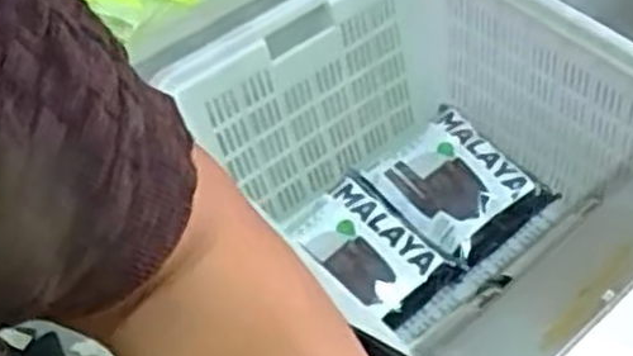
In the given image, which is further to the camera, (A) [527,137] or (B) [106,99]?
(A) [527,137]

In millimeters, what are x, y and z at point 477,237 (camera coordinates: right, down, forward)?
(264, 97, 1404)

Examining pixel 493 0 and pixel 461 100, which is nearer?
pixel 493 0

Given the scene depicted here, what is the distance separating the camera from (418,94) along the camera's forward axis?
1578 millimetres

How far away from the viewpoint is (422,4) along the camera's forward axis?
145.1 cm

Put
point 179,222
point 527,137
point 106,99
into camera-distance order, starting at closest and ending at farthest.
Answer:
1. point 106,99
2. point 179,222
3. point 527,137

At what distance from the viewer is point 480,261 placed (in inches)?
55.15

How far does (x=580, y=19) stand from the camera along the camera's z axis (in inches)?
48.77

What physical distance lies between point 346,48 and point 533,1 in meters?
0.335

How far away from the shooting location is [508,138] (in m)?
1.501

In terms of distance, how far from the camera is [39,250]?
0.274m

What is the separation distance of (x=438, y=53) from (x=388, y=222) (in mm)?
311

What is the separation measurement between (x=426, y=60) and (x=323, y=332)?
4.026ft

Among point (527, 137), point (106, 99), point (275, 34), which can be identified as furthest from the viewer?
point (527, 137)

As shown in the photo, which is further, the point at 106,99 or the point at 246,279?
the point at 246,279

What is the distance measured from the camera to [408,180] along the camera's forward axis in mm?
1471

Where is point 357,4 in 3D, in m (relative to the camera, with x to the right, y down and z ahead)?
(0.073, -0.293, 1.487)

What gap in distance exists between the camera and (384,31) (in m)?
1.503

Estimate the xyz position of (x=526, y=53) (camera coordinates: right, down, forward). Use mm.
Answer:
(331, -197, 1349)

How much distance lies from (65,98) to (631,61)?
1084mm

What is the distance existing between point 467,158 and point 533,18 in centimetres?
28.1

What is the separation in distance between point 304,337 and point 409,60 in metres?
1.251

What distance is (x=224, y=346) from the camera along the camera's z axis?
328 millimetres
